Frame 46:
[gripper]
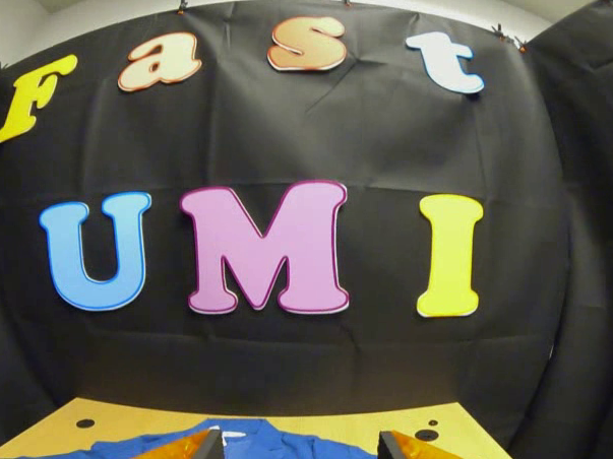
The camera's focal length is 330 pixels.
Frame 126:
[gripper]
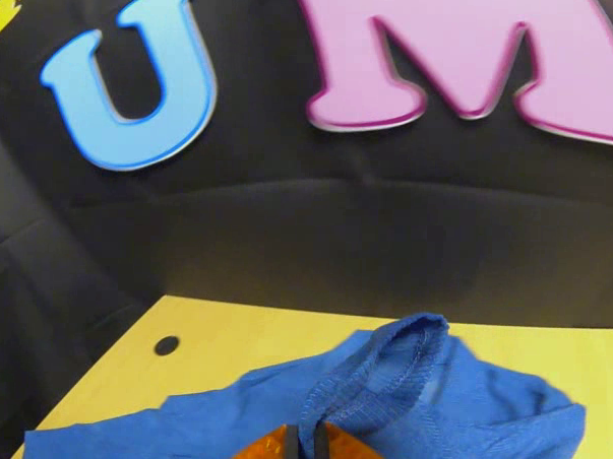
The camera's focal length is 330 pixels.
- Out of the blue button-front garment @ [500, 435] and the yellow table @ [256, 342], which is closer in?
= blue button-front garment
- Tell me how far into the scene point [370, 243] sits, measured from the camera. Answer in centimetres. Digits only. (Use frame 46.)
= 69.5
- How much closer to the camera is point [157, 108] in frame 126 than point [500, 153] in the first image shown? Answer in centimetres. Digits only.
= 37.4
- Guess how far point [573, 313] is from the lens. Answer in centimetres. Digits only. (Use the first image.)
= 64.2
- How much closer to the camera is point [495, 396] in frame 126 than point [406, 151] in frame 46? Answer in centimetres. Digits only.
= 43.0
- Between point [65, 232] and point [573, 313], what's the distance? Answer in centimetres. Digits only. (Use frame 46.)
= 136.2
